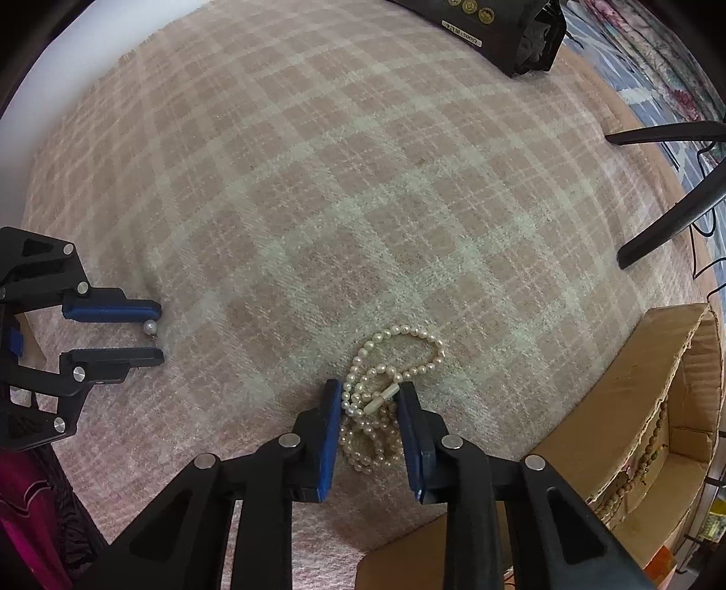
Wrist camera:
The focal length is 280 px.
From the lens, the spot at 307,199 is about 12.4 cm away.
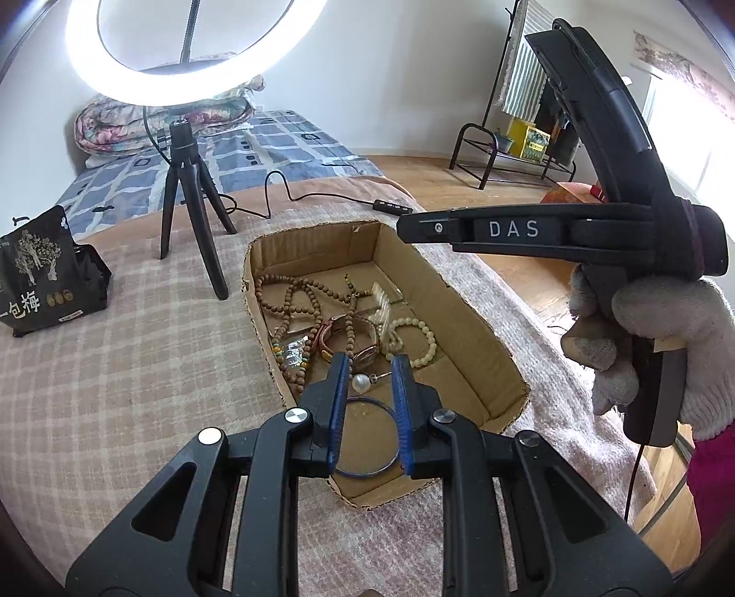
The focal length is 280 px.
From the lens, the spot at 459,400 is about 23.8 cm away.
